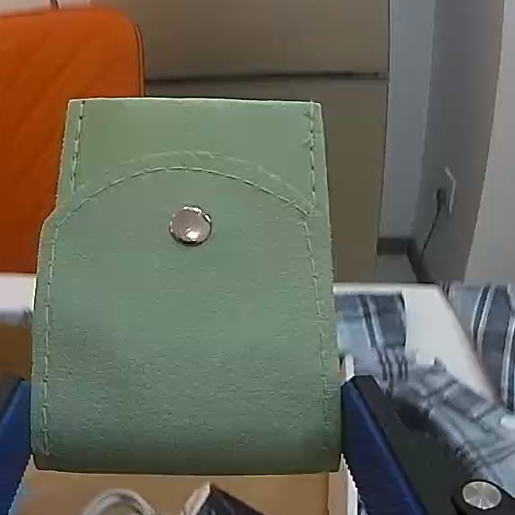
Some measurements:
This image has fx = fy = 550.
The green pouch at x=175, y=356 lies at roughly 12cm from the camera.
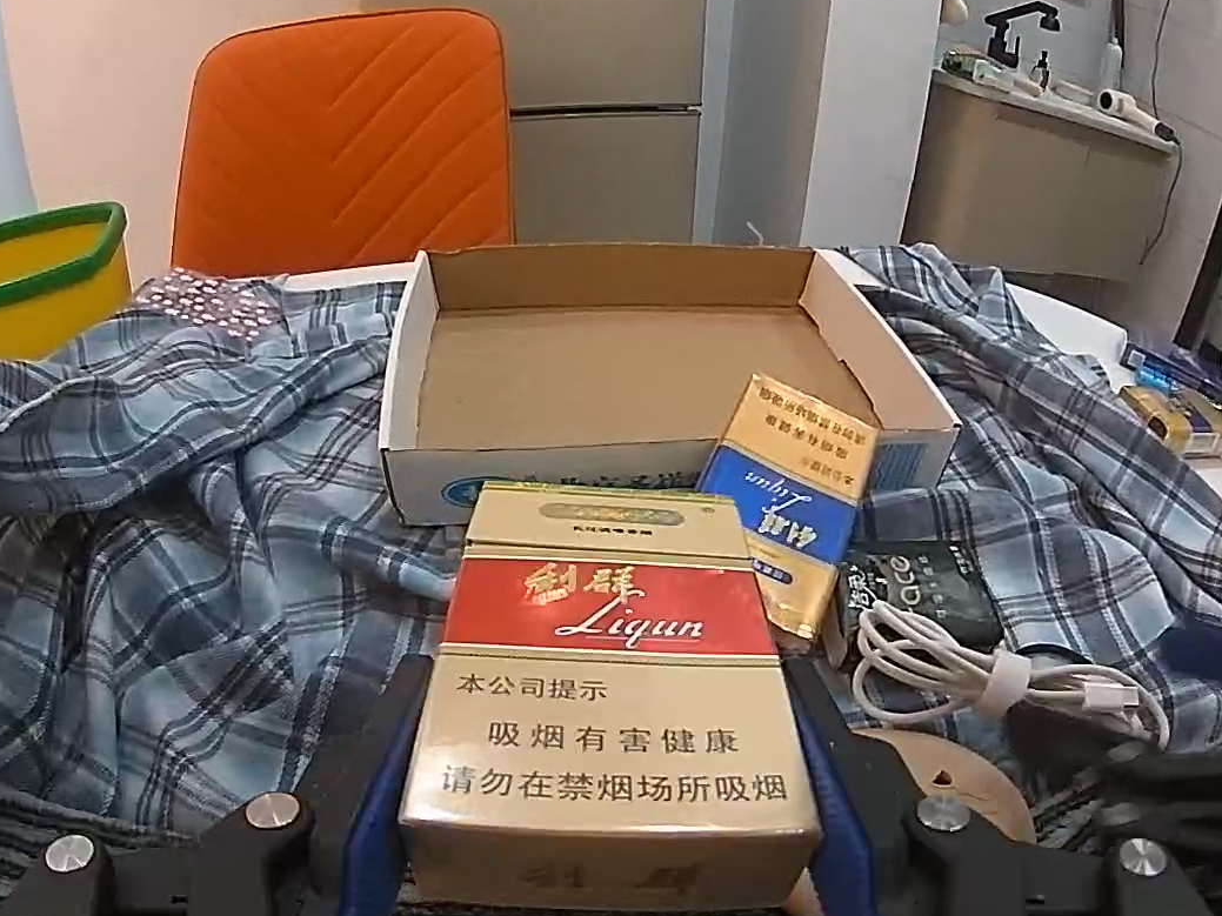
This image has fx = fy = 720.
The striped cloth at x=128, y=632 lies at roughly 23cm from the camera.
